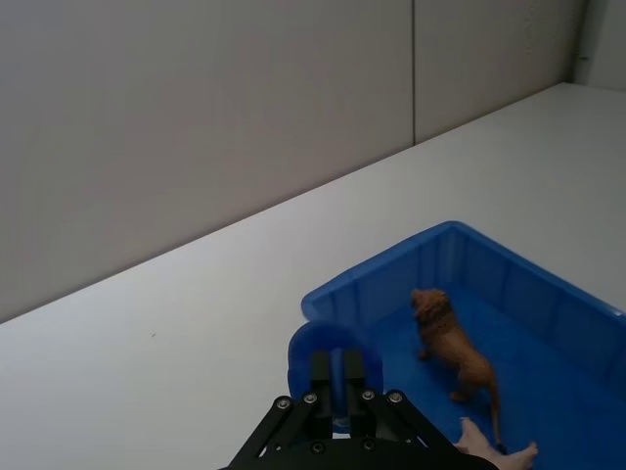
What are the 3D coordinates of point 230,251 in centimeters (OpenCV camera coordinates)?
(-10.7, 2.7, 48.9)

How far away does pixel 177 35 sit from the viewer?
1.351 ft

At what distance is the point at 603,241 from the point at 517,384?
22.7 centimetres

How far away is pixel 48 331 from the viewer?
414mm

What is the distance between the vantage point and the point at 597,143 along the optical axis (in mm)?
597

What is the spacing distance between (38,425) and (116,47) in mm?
359

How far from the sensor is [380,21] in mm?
538

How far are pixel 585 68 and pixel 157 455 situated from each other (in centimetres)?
97.0

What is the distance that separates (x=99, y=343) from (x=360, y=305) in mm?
271

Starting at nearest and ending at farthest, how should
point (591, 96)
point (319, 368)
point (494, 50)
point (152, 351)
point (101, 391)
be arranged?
point (319, 368) → point (101, 391) → point (152, 351) → point (494, 50) → point (591, 96)

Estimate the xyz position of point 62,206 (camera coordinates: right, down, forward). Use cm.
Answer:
(-27.9, -2.6, 42.2)

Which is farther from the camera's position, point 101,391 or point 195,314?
point 195,314

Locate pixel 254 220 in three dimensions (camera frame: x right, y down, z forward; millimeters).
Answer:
(-83, -12, 537)

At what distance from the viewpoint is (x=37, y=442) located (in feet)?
1.036

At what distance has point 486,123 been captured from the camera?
0.710 metres

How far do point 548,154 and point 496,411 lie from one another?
0.465 m

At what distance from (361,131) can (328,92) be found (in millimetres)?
92

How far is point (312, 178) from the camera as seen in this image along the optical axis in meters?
0.593

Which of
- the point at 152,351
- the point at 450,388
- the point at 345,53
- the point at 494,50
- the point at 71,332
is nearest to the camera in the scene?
the point at 450,388

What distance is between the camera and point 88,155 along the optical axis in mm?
414

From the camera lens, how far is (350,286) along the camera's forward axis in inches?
12.76

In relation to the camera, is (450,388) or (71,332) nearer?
(450,388)
